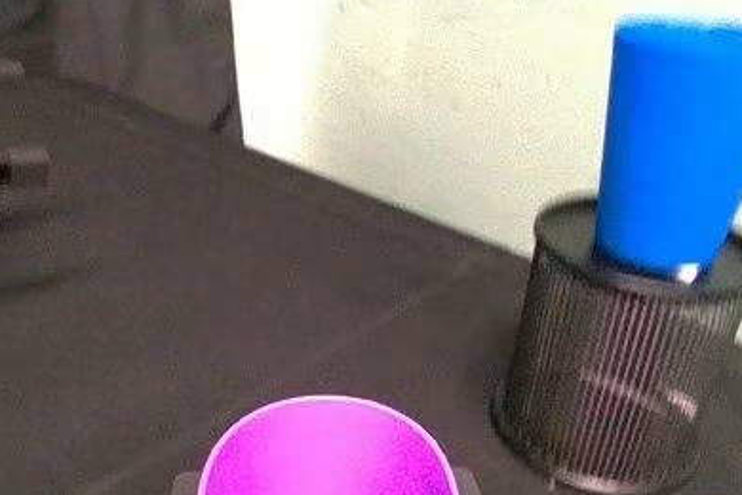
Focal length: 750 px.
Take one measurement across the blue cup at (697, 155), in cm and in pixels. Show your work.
True size: about 9.9 cm
Opposite edges: (680, 278), (717, 23)
Size in pixels = sqrt((717 - 680)^2 + (278 - 23)^2) = 258 px
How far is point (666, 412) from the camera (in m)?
0.285
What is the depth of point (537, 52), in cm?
72.9
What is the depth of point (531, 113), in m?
0.755
